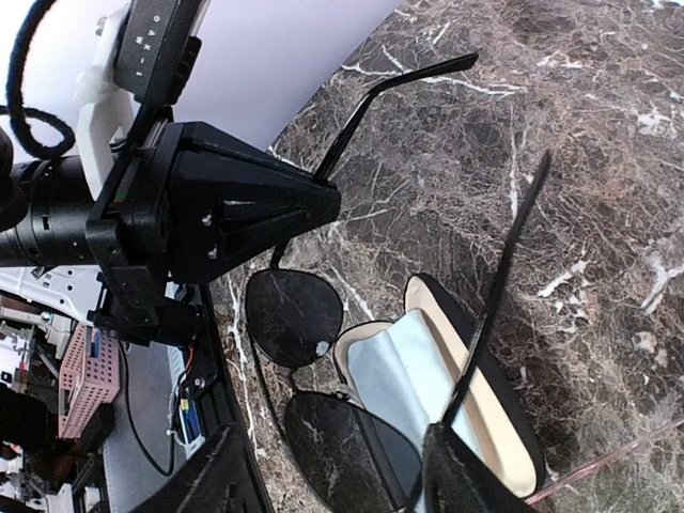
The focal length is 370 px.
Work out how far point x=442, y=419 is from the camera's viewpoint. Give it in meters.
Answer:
0.216 meters.
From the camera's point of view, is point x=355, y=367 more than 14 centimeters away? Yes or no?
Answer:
Yes.
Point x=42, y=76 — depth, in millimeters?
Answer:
355 millimeters.
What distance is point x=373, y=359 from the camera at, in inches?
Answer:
10.1 inches.
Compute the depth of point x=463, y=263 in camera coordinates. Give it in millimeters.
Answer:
263 millimeters.
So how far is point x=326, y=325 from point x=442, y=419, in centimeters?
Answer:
10.7 centimeters.
